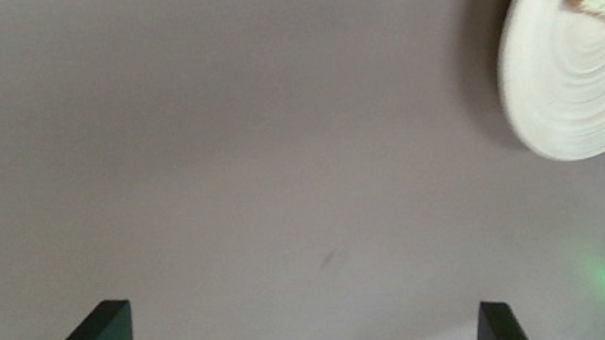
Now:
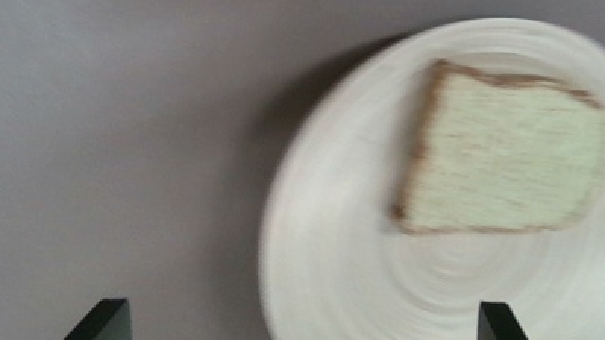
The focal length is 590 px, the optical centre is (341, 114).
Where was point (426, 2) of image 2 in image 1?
out of view
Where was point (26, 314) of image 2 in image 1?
out of view
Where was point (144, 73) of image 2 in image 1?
out of view
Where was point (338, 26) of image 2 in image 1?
out of view
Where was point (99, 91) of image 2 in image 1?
out of view
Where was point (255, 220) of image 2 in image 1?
out of view
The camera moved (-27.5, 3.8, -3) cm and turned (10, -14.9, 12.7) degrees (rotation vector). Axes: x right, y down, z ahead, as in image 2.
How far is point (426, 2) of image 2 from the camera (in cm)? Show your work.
Same point in image 1: out of view, so can't triangulate
Depth by eye ~ 39.9 cm
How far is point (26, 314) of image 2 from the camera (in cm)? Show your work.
Same point in image 1: out of view, so can't triangulate
Depth by eye ~ 35.8 cm
